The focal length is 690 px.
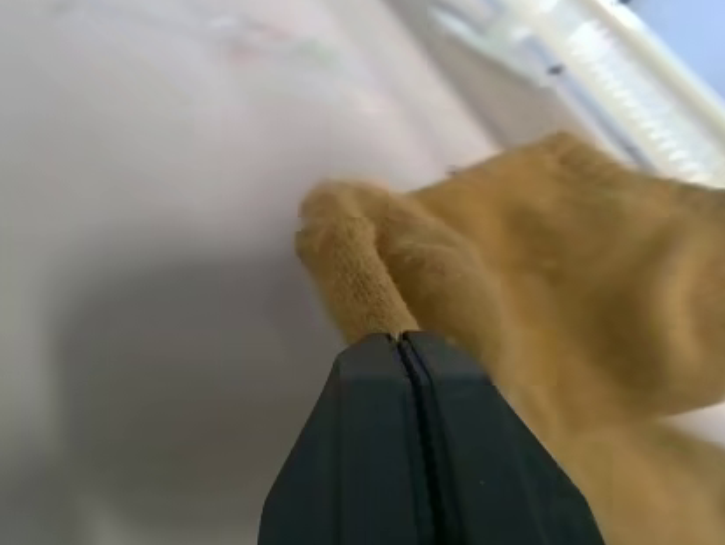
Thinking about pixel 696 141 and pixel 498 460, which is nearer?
pixel 498 460

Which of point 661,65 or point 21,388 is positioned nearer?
point 21,388

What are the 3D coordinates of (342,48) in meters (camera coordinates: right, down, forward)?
(-0.011, -0.122, 0.383)

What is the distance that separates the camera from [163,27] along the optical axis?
26.7 cm

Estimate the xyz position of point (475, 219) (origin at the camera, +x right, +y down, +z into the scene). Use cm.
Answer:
(3.0, -1.4, 18.8)

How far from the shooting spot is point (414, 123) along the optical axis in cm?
37.0

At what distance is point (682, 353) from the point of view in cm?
19.5

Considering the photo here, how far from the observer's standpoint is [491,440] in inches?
2.69

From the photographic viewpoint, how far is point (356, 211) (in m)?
0.120

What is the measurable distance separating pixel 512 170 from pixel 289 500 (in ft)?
0.498

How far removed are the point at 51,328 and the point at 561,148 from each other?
0.144m

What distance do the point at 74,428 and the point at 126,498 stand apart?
16 millimetres

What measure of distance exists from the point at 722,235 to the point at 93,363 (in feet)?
0.549

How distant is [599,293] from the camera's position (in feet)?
0.615

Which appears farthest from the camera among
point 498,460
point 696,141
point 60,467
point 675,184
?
point 696,141

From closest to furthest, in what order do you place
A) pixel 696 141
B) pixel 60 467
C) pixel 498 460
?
pixel 498 460, pixel 60 467, pixel 696 141

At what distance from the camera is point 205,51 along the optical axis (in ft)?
0.902

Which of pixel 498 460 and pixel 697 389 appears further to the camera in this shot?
pixel 697 389

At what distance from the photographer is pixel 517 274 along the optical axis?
189mm

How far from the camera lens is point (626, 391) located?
0.644 feet

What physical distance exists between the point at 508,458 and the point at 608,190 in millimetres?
142

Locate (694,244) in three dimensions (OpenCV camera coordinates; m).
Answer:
(0.091, -0.008, 0.194)

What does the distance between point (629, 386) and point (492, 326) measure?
8.8 centimetres
